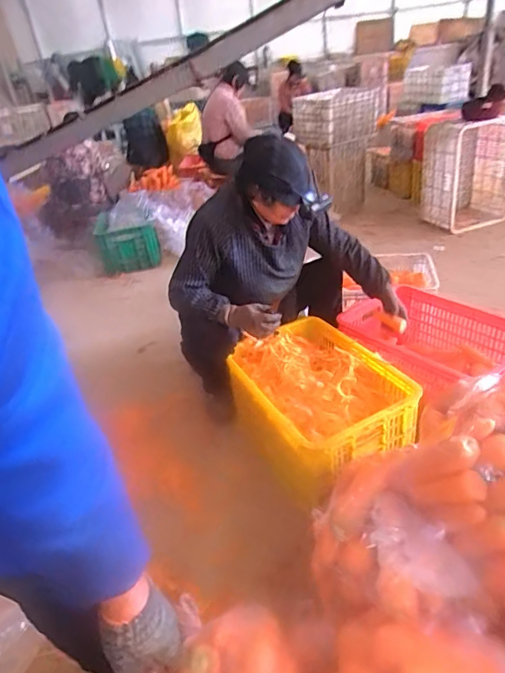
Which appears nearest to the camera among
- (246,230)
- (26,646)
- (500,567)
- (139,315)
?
(500,567)

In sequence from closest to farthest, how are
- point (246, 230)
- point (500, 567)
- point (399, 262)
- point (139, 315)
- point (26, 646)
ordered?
1. point (500, 567)
2. point (26, 646)
3. point (246, 230)
4. point (399, 262)
5. point (139, 315)

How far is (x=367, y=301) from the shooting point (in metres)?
1.652

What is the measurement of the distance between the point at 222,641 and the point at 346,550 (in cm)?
21.0

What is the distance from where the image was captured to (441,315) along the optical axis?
1521 millimetres

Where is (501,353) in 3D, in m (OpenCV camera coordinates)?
(0.781, 0.052, 1.386)

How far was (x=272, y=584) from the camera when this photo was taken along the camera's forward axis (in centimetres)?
104.5

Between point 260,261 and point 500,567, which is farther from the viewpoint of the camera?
point 260,261

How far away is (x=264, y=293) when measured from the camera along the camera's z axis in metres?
1.386

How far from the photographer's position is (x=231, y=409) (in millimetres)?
1458

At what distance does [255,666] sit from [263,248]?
1.064m

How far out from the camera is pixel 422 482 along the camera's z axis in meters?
0.595

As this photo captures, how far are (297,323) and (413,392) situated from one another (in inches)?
18.51

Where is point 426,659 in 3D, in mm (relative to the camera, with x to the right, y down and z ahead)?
(206, 382, 515)

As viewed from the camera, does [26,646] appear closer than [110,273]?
Yes

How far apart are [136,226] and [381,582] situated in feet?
7.781

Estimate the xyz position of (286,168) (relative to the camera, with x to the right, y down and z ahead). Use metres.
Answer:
(0.087, -0.426, 1.157)

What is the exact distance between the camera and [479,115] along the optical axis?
8.030ft

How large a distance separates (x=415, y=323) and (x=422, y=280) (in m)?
0.280

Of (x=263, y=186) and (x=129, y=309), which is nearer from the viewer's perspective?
(x=263, y=186)

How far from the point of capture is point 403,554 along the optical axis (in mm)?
599

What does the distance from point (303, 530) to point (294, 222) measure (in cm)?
86.6

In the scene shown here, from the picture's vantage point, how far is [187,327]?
1390 mm
